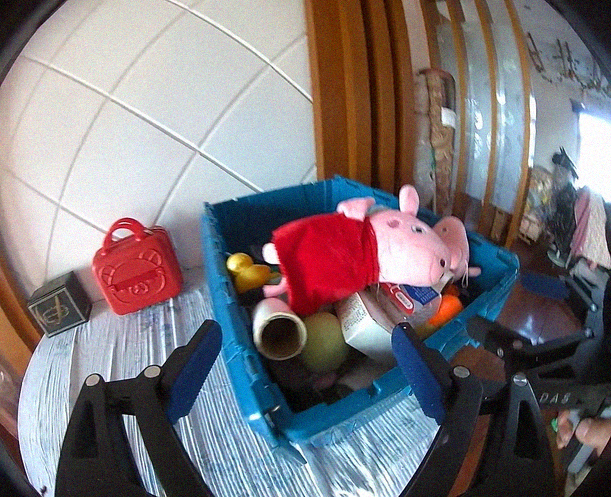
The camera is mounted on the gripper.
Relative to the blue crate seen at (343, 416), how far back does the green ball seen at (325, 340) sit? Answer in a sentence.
Relative to the blue crate seen at (343, 416), the green ball seen at (325, 340) is further back by 3.1 inches.
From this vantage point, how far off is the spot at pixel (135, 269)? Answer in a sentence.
The camera sees the spot at pixel (135, 269) at a depth of 22.4 inches.
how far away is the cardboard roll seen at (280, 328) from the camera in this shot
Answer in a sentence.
From the lens, the cardboard roll seen at (280, 328) is about 8.5 inches away.
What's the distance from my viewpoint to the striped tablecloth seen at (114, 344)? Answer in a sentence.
Relative to the camera, the striped tablecloth seen at (114, 344) sits at a depth of 20.0 inches.
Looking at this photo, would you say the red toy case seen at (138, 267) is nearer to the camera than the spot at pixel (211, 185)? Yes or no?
Yes.
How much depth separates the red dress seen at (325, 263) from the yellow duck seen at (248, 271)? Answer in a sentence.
Taking the red dress seen at (325, 263) as the reference, the yellow duck seen at (248, 271) is farther away by 2.7 inches.
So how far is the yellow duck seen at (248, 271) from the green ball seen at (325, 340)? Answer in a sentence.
The 3D distance between the yellow duck seen at (248, 271) and the green ball seen at (325, 340) comes to 5.1 inches.
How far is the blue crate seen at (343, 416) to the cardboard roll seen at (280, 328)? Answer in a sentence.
The Euclidean distance from the blue crate seen at (343, 416) to the cardboard roll seen at (280, 328) measures 4.1 inches.
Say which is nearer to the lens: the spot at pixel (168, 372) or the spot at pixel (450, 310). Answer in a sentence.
Looking at the spot at pixel (168, 372) and the spot at pixel (450, 310), what sits nearer the lens is the spot at pixel (168, 372).
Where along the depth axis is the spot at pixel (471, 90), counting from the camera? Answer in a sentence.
The picture puts the spot at pixel (471, 90) at a depth of 33.6 inches.
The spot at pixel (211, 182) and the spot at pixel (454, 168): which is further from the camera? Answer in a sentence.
In this photo, of the spot at pixel (211, 182) and the spot at pixel (454, 168), the more distant one is the spot at pixel (454, 168).
